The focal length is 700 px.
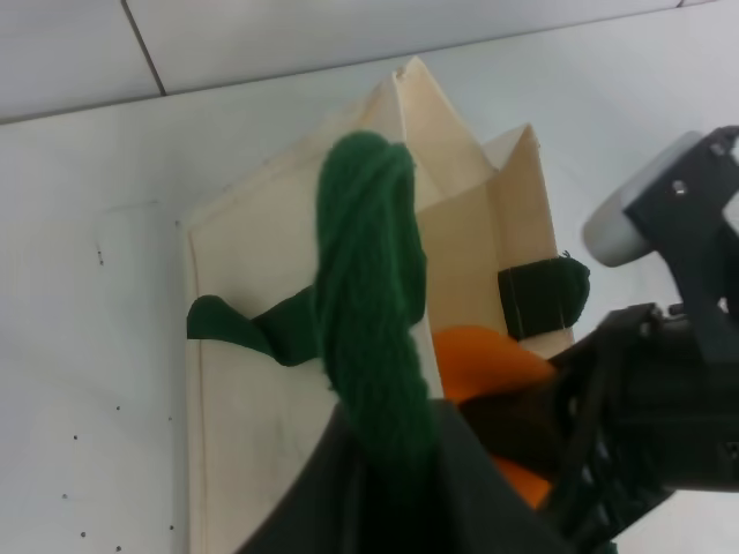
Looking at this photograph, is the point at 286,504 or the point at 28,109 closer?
the point at 286,504

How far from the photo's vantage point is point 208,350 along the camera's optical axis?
1.521 feet

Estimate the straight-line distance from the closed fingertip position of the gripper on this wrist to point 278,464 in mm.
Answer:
335

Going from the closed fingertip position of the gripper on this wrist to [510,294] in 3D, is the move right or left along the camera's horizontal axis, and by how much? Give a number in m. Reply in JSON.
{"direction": "right", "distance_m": 0.085}

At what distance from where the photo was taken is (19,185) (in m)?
0.481

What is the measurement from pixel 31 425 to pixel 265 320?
165 millimetres

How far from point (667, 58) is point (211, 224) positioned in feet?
1.183

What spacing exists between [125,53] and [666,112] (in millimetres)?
383

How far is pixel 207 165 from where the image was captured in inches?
19.38

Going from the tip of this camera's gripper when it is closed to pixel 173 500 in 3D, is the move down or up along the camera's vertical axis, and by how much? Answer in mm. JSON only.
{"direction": "down", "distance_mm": 108}

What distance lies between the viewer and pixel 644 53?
53.3cm

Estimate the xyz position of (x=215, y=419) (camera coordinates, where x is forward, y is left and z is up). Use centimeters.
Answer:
(45.4, 10.4, -8.9)

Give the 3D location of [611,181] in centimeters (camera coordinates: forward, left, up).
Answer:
(51.0, -17.0, 7.2)

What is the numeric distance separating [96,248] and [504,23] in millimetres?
331

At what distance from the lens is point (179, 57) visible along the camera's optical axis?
466 millimetres

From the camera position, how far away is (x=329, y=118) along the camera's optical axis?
487 mm

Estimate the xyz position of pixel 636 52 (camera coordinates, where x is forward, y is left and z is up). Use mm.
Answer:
(532, -196, 172)

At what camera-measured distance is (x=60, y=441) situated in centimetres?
45.0

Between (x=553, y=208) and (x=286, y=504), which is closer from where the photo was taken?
(x=286, y=504)

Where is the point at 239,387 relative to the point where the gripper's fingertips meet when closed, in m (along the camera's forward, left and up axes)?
(0.332, 0.092, -0.039)

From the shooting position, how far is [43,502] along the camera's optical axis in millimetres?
442

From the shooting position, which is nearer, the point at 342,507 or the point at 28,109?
the point at 342,507

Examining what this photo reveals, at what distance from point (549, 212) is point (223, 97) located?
242 millimetres

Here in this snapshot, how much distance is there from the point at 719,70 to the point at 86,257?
0.480 metres

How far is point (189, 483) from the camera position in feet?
1.460
